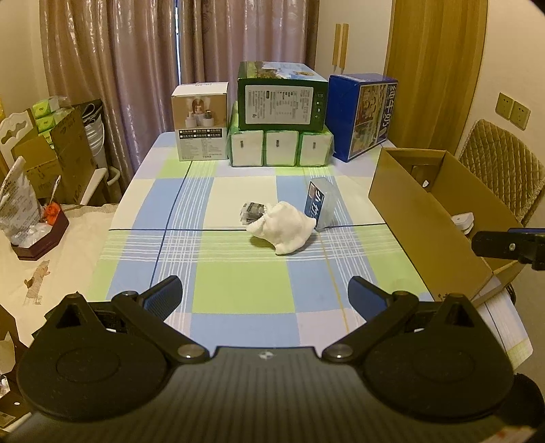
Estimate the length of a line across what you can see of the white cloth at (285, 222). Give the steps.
True size: about 7.1 cm
Opposite edges: (269, 242), (296, 209)
Size in the image = sqrt((296 - 269)^2 + (242 - 209)^2) = 43 px
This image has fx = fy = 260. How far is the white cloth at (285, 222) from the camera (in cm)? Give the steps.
Distance = focal length * true size / size in the image = 260 * 7.1 / 43 = 42.9 cm
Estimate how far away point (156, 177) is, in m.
0.59
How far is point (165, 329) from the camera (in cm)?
6.9
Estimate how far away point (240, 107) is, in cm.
53.5
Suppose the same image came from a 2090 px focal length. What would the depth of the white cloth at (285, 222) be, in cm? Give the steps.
Distance = focal length * true size / size in the image = 2090 * 7.1 / 43 = 345.1 cm
